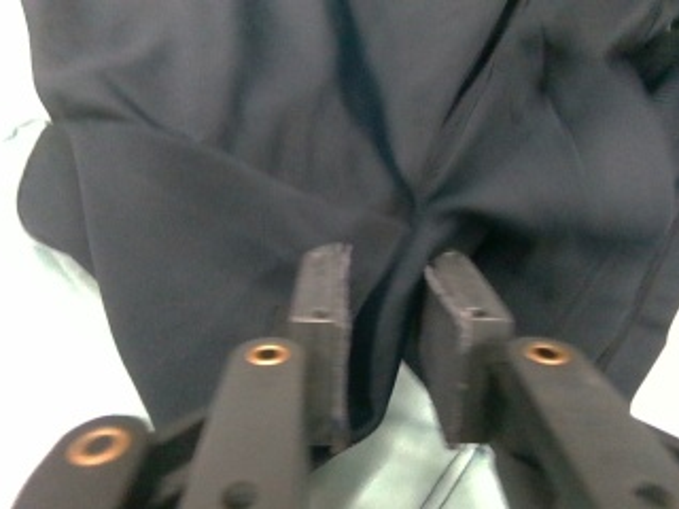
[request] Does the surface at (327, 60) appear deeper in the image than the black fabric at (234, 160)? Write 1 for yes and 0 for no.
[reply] 1
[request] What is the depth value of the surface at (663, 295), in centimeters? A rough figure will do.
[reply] 13 centimeters
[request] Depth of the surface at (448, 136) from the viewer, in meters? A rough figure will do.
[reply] 0.11 meters
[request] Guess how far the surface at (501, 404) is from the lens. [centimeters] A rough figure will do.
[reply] 7 centimeters
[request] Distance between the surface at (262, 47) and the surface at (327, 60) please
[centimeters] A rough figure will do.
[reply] 2 centimeters
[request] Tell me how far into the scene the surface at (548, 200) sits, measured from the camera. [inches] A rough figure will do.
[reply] 4 inches
